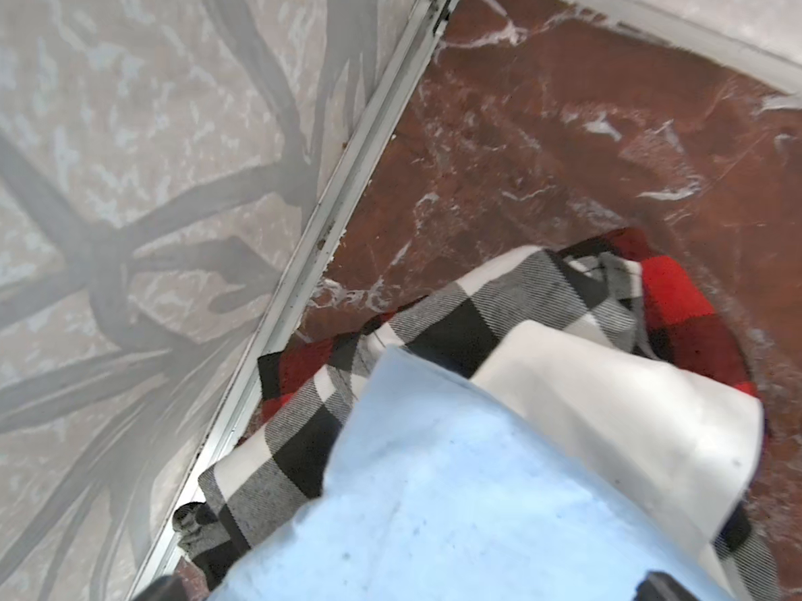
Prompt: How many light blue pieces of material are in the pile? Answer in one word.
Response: One

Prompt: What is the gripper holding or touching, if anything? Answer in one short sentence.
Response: The dark tips at the bottom edge seem to be at the light blue material, but it isn't clear whether they are gripping it.

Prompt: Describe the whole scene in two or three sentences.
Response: A pile of fabric items lies on a reddish-brown, marble-patterned floor beside a pale wall or panel with a grey plant-like pattern. The pile includes black-and-white checked cloth, red-and-black checked cloth, a white piece and a light blue piece on top. A light-coloured metal or plastic strip runs along the edge where the panel meets the floor.

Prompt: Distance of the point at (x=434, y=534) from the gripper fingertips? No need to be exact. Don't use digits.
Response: Forty-eight millimetres.

